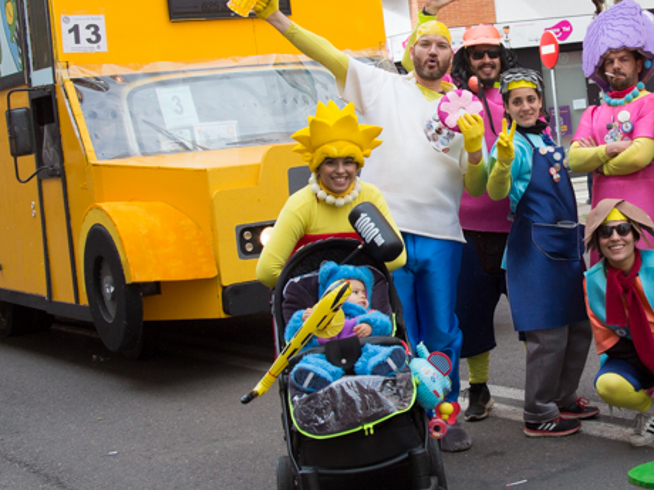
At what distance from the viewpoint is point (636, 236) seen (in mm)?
5006

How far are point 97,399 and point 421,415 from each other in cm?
433

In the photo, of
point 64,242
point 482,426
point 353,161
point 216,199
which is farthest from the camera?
point 64,242

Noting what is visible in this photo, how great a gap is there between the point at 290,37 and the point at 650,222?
6.61ft

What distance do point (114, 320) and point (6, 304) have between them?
407 centimetres

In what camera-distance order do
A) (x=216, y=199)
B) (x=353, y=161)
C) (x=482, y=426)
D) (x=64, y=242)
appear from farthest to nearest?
(x=64, y=242) → (x=216, y=199) → (x=482, y=426) → (x=353, y=161)

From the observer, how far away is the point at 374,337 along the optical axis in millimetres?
4395

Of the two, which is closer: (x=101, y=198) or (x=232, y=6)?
(x=232, y=6)

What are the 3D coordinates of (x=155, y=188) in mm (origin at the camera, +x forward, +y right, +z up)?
(8029, -1118, 382)

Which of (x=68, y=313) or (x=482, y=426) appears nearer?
(x=482, y=426)

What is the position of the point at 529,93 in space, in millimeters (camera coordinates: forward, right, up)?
(5458, 951, 716)

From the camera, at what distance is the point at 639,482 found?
4.36 metres

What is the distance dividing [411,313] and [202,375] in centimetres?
335

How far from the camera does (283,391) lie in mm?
4531

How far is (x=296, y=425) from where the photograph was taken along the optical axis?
14.0 feet

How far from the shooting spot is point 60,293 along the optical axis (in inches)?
361

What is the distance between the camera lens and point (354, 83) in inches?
227

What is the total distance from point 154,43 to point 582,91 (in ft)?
80.7

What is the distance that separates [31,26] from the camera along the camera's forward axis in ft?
28.9

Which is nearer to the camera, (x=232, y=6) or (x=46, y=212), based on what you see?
(x=232, y=6)

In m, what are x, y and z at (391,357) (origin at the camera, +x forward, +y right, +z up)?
(4.31, 0.24, -0.41)

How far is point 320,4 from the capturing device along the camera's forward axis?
352 inches

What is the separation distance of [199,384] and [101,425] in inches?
38.5
